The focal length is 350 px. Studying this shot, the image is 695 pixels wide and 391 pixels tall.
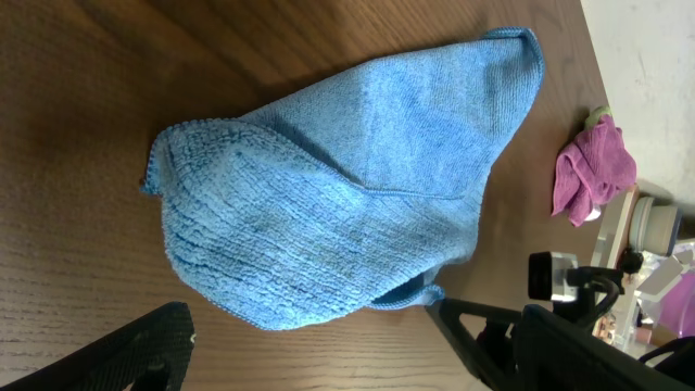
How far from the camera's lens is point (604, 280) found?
27.9 cm

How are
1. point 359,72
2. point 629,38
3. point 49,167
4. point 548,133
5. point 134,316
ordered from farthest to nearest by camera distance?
point 629,38, point 548,133, point 359,72, point 134,316, point 49,167

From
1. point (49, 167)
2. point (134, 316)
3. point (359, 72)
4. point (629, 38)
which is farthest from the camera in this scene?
point (629, 38)

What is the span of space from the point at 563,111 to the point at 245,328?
0.520 metres

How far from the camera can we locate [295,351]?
0.230 metres

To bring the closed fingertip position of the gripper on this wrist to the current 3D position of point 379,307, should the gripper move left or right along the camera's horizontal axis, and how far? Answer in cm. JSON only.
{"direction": "right", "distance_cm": 2.3}

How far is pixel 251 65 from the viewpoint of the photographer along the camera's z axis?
6.77 inches

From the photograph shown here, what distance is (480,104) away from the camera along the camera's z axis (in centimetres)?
26.9

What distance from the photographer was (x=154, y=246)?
0.157 meters

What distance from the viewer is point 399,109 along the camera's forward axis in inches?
9.23

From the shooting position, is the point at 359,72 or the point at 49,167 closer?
the point at 49,167

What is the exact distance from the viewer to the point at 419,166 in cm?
26.1

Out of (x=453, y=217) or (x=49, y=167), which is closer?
(x=49, y=167)

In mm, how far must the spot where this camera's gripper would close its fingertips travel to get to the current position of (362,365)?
215

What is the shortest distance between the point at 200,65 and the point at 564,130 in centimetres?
54.2

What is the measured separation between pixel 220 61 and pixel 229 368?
0.163m

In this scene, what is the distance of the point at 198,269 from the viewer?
153 millimetres

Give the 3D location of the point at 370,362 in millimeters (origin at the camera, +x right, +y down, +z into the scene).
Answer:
(17, 138, 292)

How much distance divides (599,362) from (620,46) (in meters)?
0.694

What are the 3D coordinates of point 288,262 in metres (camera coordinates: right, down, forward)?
(-0.033, 0.035, 0.185)

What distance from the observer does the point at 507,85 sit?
10.78 inches

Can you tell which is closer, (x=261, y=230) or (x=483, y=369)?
(x=261, y=230)

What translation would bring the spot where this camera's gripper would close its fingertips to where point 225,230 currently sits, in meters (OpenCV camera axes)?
(-0.055, -0.018, 0.062)

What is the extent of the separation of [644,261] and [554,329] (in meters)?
1.459

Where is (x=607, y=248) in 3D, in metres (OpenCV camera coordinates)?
(0.797, 0.160, 1.082)

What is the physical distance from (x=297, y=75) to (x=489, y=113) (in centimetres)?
15.9

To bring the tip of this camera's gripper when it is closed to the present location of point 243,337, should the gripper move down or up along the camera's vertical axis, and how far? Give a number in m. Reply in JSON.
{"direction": "down", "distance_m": 0.046}
